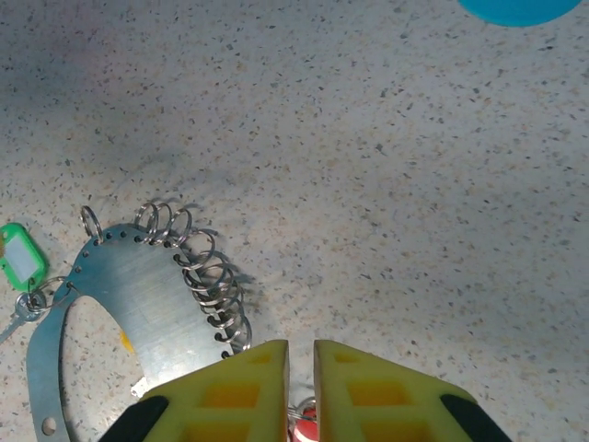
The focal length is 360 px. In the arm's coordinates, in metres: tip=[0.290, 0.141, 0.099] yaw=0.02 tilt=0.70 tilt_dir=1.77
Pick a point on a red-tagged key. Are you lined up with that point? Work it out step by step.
Red-tagged key: at (308, 428)
Where the gripper would land, going straight down: (328, 334)
Gap right in the image ≈ -0.011 m
Gap up in the image ≈ -0.044 m
Image right, in the arm's axes = (cos(yaw), sin(yaw)) = (cos(0.02), sin(0.02)) = (1.000, 0.020)
Image up, in the arm's axes = (-sin(yaw), cos(yaw)) = (-0.020, 1.000)
Move = gap right × image right + gap up × image up = -0.011 × (1.000, 0.020) + (-0.044) × (-0.020, 1.000) = (-0.010, -0.044) m
Goal = tip + move = (0.290, 0.141) + (-0.010, -0.044) = (0.280, 0.097) m
Distance to move = √((-0.010)² + (-0.044)²) = 0.045 m
Lined up (within 0.02 m)? 0.045 ≥ 0.02, so no
